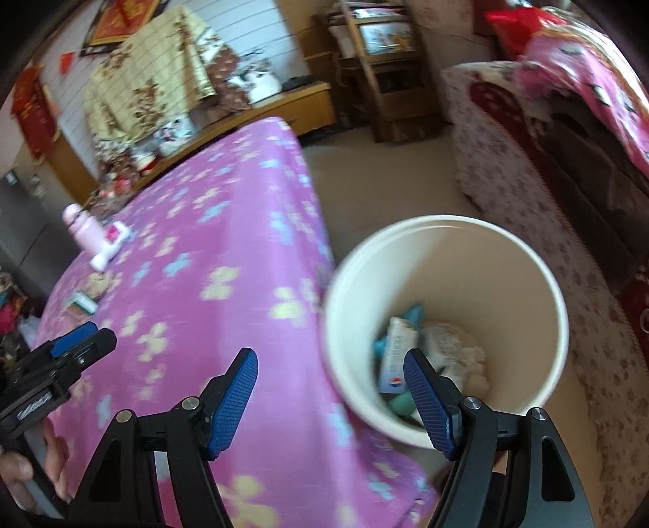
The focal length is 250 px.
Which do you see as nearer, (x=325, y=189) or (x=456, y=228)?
(x=456, y=228)

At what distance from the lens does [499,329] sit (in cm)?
32.2

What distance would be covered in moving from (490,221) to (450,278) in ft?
1.586

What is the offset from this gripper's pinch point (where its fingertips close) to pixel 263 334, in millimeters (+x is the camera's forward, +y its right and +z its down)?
(38, -45, -5)

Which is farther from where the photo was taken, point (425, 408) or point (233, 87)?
point (233, 87)

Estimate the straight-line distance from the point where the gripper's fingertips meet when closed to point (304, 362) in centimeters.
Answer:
3.9

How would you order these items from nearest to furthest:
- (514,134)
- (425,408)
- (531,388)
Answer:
1. (425,408)
2. (531,388)
3. (514,134)

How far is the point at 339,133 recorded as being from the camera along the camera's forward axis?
1431 mm

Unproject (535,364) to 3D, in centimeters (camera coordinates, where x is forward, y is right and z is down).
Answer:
(19.4, 22.8, 8.3)

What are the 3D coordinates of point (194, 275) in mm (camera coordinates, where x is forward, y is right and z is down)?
(233, -137, -14)

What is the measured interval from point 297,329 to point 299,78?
162.8 cm

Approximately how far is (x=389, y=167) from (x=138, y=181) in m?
1.456

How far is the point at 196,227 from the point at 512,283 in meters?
0.423

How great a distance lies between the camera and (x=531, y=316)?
0.225m

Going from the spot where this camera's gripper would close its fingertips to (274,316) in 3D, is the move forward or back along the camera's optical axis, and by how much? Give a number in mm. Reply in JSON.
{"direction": "forward", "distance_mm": 45}

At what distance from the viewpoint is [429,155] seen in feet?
3.271

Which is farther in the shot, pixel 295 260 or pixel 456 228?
pixel 456 228

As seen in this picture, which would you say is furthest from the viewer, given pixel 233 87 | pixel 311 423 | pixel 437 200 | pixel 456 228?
pixel 233 87

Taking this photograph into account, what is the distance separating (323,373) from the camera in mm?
179

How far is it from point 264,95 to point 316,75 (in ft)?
1.135

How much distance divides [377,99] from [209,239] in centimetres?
113.2

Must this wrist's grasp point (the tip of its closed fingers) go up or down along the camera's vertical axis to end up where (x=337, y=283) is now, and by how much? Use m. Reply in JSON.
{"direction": "up", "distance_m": 0.042}

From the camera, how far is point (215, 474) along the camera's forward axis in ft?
0.378

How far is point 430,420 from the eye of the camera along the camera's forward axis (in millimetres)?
76

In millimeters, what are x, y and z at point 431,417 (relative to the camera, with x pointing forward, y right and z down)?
(76, 38, 46)

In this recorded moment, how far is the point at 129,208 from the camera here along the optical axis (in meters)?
0.604

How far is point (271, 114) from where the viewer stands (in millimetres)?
1076
